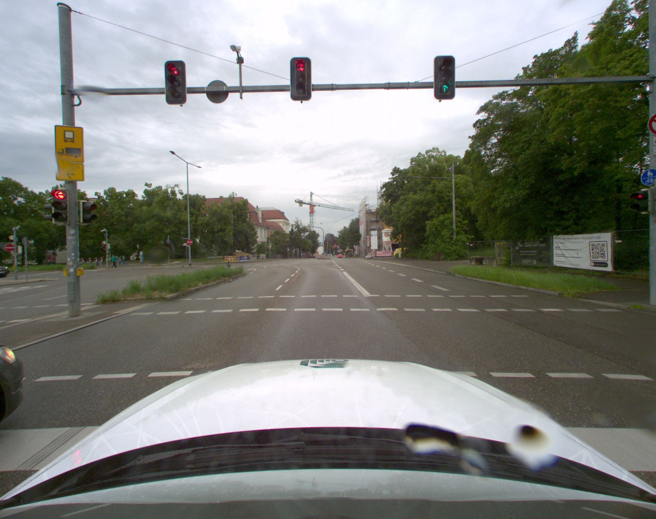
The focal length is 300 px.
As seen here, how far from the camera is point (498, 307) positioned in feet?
26.0

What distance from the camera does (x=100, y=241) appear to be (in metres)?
48.0

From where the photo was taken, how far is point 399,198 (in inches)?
1717

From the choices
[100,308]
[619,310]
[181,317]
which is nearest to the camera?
[181,317]

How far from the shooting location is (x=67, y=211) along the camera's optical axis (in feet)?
161

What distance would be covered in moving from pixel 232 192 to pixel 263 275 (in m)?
43.2

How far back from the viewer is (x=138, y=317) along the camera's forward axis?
7.21 meters

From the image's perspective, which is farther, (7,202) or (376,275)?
(7,202)

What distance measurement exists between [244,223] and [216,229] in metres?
9.74

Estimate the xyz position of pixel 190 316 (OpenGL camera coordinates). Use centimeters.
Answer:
(-323, -132, -692)

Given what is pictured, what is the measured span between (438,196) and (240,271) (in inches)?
1193

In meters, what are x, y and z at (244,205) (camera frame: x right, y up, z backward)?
(-17.19, 10.96, -60.08)

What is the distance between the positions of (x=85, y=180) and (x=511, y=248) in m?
23.6

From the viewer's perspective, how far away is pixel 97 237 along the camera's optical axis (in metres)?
54.0

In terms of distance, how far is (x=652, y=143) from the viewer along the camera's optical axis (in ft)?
24.1

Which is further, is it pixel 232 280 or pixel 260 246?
pixel 260 246

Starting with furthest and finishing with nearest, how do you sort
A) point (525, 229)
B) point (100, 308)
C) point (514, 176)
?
point (525, 229) > point (514, 176) > point (100, 308)

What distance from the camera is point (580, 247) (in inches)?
605

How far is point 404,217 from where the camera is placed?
125 ft

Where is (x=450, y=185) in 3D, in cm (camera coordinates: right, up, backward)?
(1524, 913, -3718)

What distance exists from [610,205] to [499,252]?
8.03m

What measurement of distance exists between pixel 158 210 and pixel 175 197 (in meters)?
3.60

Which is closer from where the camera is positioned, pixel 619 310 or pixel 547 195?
pixel 619 310
